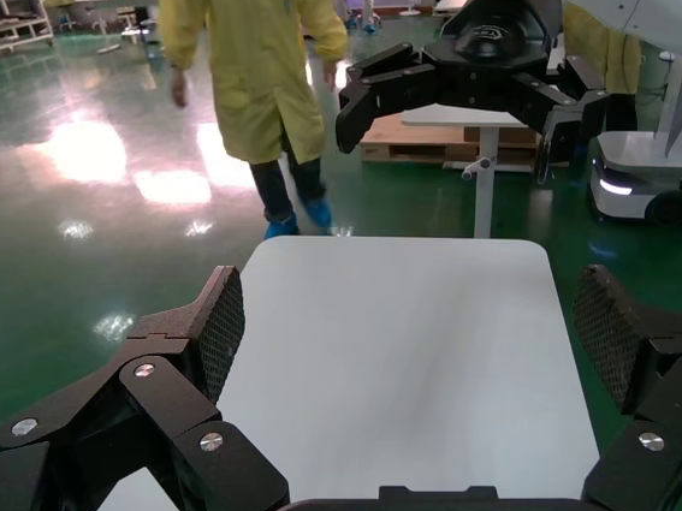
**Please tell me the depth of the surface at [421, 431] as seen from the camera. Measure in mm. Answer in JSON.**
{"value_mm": 659}

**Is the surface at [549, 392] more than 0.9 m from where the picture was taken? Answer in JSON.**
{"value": false}

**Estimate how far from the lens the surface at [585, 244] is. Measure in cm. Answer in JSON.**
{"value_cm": 196.0}

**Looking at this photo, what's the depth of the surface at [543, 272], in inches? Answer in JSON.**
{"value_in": 35.9}

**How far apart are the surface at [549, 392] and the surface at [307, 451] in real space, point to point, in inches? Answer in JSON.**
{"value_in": 13.0}

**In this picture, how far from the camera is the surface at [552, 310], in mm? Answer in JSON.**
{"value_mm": 826}

